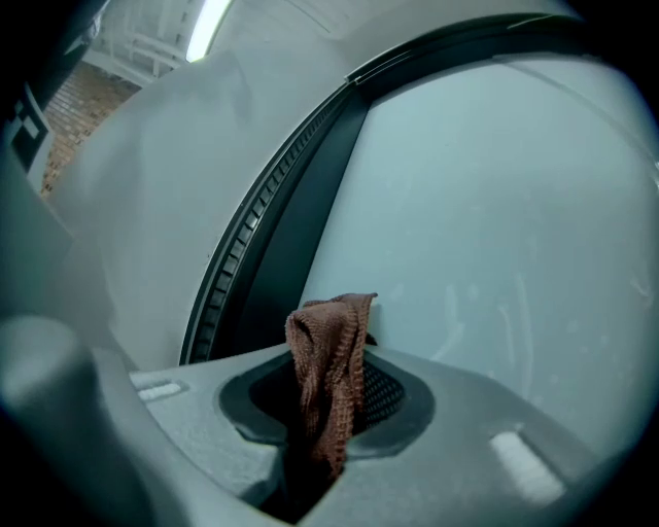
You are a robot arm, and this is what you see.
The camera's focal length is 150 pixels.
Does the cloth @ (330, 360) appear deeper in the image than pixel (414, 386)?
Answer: Yes.
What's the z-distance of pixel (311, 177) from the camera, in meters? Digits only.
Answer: 0.182
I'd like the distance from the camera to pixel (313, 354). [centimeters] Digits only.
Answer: 7.5
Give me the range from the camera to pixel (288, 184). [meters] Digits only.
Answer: 0.157
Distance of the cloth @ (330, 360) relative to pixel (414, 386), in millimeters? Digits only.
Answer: 45
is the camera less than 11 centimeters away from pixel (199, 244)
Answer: No.
